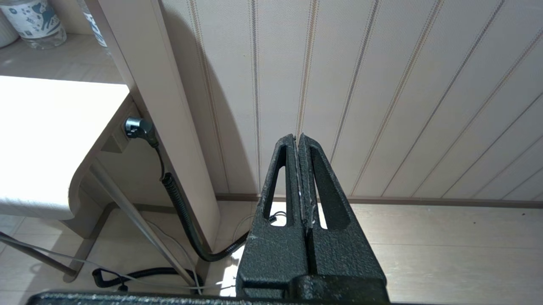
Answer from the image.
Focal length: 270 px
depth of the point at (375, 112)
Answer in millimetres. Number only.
719
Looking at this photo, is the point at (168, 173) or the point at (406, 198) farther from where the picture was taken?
point at (406, 198)
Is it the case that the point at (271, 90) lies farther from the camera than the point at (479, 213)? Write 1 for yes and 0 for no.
0
